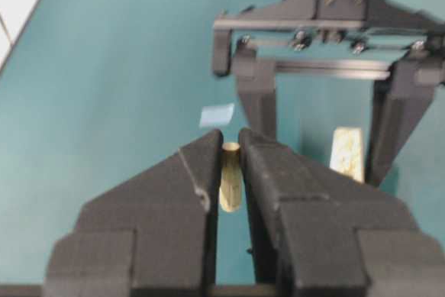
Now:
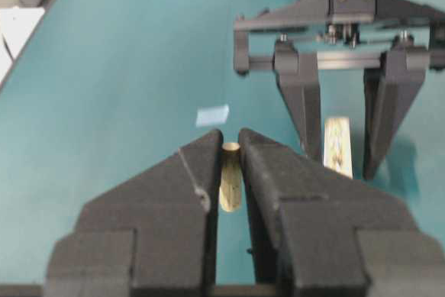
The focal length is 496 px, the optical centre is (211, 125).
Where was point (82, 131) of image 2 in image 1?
[82, 130]
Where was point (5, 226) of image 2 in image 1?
[5, 229]
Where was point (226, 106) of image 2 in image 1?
[231, 105]
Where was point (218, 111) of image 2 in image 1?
[222, 110]
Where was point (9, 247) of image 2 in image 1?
[9, 252]
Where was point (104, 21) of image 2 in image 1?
[102, 10]
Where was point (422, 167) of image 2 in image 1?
[430, 175]
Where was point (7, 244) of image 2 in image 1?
[7, 248]
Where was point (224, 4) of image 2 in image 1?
out of view
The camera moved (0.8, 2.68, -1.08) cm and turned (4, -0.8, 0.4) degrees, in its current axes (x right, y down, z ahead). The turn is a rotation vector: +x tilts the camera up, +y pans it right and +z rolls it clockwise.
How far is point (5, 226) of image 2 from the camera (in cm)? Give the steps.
Same point in image 1: (5, 229)
Lens distortion: small
Without the rotation = (5, 229) rotated by (-4, 0.8, -0.4) degrees = (10, 266)
Disparity in y = 266 - 226 = 40 px
Pixels from centre = 266 - 125 = 141 px
Depth = (focal length * move down - pixels from centre * move ahead) / disparity = (496 * 2.68 - 141 * (-1.08)) / 40 = (1329.28 - (-152.28)) / 40 = 1481.56 / 40 = 37.0 cm
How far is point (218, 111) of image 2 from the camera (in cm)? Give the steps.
Same point in image 1: (222, 110)
Lens distortion: small
Without the rotation = (222, 110) rotated by (-4, 0.8, -0.4) degrees = (229, 145)
Disparity in y = 145 - 111 = 34 px
Pixels from centre = 145 - 125 = 20 px
Depth = (focal length * move down - pixels from centre * move ahead) / disparity = (496 * 2.68 - 20 * (-1.08)) / 34 = (1329.28 - (-21.6)) / 34 = 1350.88 / 34 = 39.7 cm
